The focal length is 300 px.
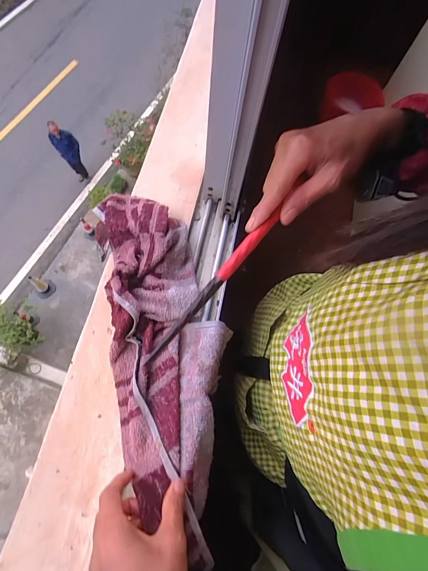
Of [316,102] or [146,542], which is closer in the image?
[146,542]

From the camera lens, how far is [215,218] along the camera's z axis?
1.456 feet

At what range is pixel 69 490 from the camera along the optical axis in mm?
337

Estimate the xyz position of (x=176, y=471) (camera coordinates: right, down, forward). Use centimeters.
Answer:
(-4.0, 19.4, 31.4)

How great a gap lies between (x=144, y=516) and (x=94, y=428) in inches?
4.47

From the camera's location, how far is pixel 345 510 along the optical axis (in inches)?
9.15

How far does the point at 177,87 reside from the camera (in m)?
0.559

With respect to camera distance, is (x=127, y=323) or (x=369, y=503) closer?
(x=369, y=503)

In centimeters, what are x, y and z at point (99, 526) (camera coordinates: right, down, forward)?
(-9.9, 20.7, 25.9)

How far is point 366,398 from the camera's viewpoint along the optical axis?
0.668ft

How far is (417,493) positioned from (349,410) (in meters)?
0.054

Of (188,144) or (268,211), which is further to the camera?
(188,144)

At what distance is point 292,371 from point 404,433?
0.134m

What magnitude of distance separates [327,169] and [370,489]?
253 millimetres

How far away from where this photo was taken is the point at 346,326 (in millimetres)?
233

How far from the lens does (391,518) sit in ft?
0.624

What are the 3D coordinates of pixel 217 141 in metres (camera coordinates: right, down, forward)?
(0.005, -0.206, 0.431)

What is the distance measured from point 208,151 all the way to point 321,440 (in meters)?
0.388

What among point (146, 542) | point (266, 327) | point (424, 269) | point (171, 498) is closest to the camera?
point (424, 269)

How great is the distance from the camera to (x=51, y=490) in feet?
1.098

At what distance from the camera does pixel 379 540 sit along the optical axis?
19.8cm

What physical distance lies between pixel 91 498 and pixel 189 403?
150 mm

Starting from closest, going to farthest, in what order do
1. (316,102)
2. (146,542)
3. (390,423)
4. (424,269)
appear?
(390,423), (424,269), (146,542), (316,102)
